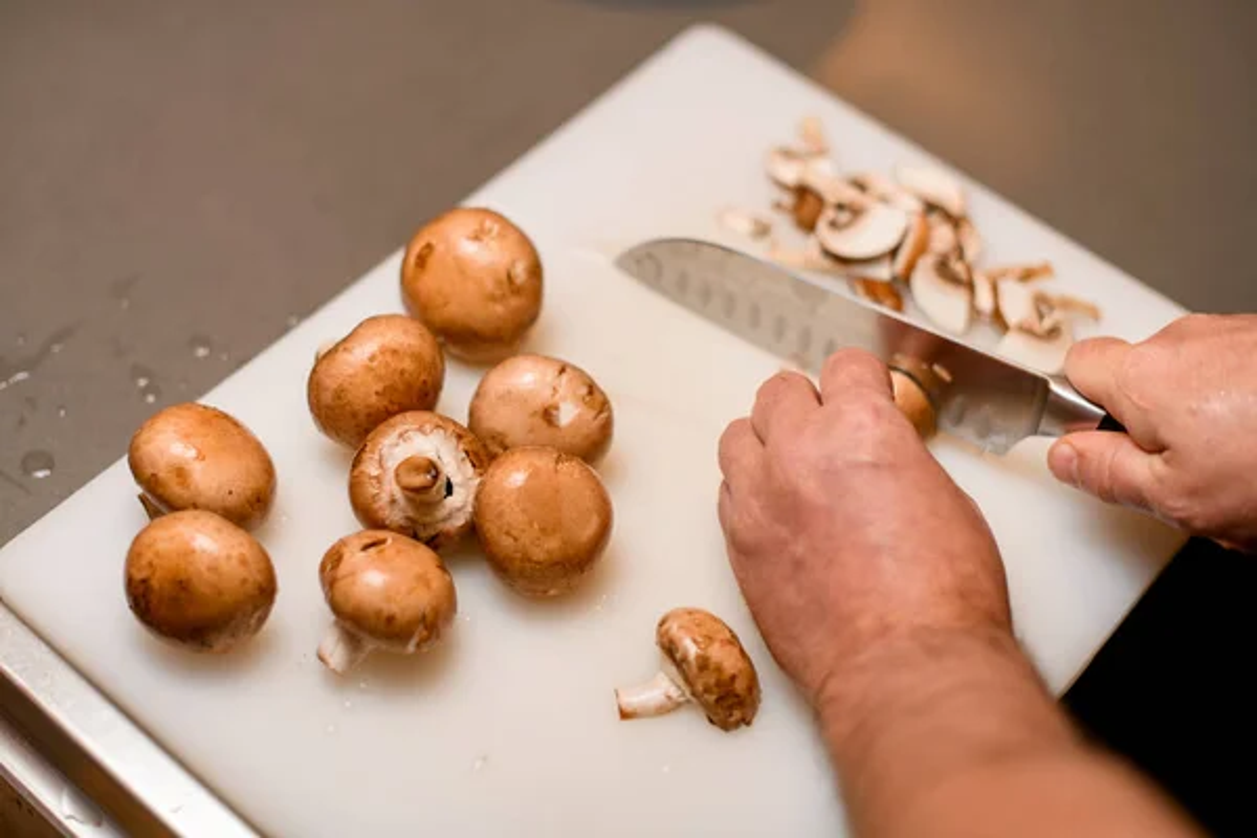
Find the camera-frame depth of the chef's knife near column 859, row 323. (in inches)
27 in
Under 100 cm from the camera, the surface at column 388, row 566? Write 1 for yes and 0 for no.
1
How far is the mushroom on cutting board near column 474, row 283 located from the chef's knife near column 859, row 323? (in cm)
13 cm
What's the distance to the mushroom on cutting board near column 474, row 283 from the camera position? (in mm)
666 mm
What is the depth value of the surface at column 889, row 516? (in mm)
603 mm
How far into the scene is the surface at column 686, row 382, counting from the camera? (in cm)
71 cm
